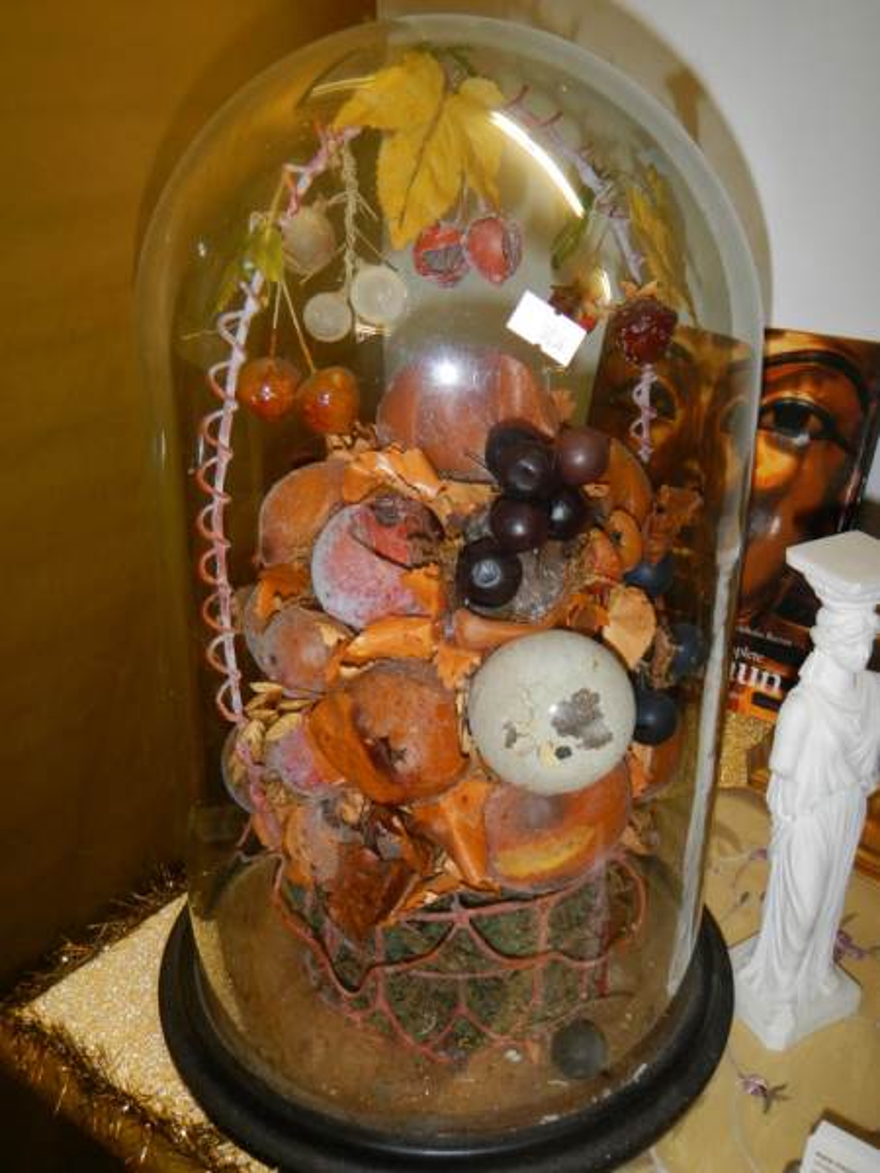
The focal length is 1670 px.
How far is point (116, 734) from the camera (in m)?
0.875
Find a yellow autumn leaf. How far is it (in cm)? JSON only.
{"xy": [427, 141], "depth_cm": 66.8}
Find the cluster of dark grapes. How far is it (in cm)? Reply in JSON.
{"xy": [528, 503], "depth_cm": 62.0}
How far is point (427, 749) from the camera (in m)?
0.621
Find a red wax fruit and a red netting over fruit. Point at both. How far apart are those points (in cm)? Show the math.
Red wax fruit: at (460, 407), depth ≈ 66.3 cm
Red netting over fruit: at (476, 962), depth ≈ 69.3 cm
Offset across the image ≈ 22.7 cm
Depth offset = 69.3 − 66.3 = 3.0 cm
Distance = √(offset across the image² + depth offset²) = √(22.7² + 3.0²) = 22.9 cm
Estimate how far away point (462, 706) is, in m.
0.634
